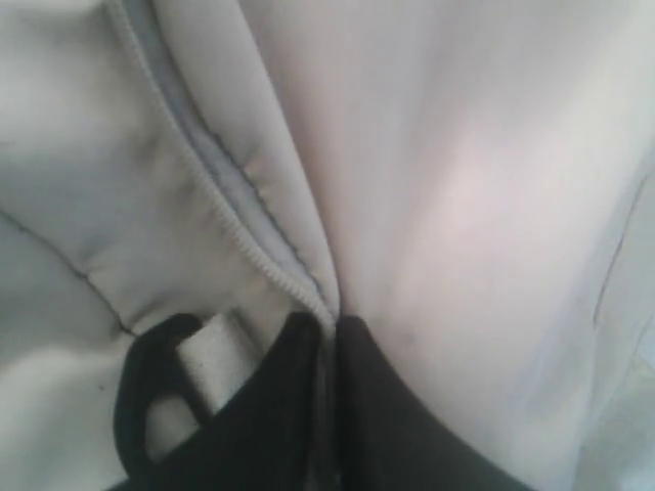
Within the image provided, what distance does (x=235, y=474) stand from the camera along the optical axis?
0.197ft

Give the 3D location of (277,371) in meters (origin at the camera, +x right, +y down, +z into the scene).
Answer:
(-0.009, 0.026, 0.090)

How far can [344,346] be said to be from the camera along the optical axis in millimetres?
102

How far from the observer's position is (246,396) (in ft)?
0.268

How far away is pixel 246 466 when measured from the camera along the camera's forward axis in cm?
6.2

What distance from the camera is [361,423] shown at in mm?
76

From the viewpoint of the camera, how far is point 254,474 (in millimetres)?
60

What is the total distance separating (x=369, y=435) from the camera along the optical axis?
7.2 cm

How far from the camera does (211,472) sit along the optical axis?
2.38 inches

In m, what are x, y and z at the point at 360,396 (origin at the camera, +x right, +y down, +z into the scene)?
(0.006, 0.028, 0.083)

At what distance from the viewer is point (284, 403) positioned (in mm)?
80

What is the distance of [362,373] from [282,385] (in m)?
0.015

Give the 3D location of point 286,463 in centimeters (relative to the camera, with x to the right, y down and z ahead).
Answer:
(-0.5, 3.0, 6.5)

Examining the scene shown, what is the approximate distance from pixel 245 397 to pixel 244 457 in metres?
0.017
